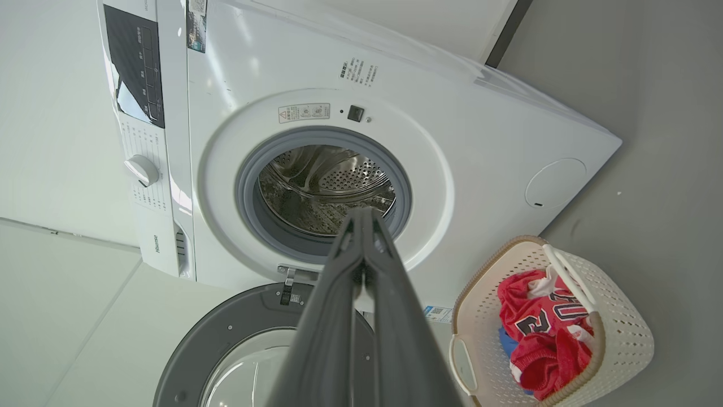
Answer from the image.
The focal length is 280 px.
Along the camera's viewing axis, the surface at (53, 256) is 112.9 centimeters out.
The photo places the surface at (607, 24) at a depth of 55.9 centimeters.
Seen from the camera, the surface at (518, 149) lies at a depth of 45.8 centimeters.
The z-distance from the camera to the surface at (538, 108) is 41.8 centimeters.
